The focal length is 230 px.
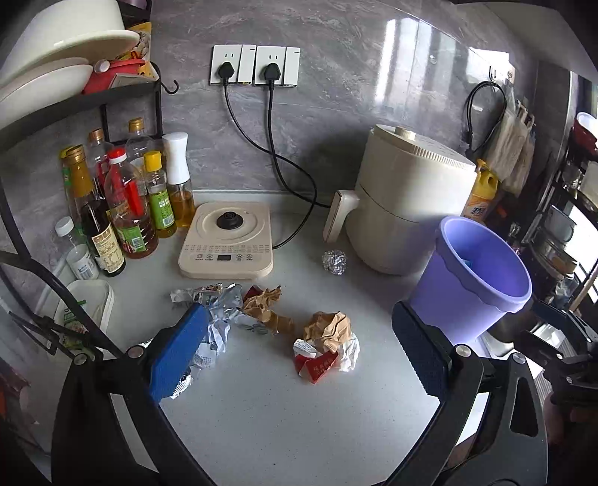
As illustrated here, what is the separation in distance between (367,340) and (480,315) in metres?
0.174

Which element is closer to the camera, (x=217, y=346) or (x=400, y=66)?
(x=217, y=346)

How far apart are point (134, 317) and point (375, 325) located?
39.1cm

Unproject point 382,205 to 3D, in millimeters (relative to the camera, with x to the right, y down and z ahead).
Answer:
(142, -57, 368)

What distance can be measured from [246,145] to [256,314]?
1.151 feet

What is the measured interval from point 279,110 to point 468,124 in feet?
1.675

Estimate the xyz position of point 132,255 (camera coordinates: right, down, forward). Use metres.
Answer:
(-0.327, 0.031, 0.369)

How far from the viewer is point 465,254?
0.352m

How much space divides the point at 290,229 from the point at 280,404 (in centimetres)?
36.2

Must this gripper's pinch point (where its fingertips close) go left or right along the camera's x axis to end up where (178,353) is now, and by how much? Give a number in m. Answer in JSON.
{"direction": "left", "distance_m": 0.049}

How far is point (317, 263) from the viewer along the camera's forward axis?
0.440 meters

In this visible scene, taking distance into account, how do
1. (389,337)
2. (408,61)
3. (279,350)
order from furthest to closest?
(408,61), (389,337), (279,350)

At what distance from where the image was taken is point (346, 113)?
0.440 meters

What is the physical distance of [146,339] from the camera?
26.3 cm

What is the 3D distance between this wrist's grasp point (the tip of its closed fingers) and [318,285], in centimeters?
27.4

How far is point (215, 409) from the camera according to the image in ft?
0.694

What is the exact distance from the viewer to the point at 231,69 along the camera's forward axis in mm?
338

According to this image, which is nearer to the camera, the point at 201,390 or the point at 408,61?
the point at 201,390

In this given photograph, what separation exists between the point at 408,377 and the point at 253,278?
0.296 metres

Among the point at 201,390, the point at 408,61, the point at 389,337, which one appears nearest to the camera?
the point at 201,390

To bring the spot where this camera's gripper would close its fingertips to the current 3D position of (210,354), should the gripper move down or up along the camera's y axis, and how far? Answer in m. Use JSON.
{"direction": "down", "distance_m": 0.104}

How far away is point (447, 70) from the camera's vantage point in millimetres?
364

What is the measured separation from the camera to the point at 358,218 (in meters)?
0.439

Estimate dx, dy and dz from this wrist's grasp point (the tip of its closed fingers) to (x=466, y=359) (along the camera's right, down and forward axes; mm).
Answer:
(61, 8, -72)

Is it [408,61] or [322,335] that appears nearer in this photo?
[322,335]

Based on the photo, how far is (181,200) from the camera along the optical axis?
44.2 centimetres

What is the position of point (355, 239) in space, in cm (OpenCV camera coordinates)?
(11.5, -0.1, 45.6)
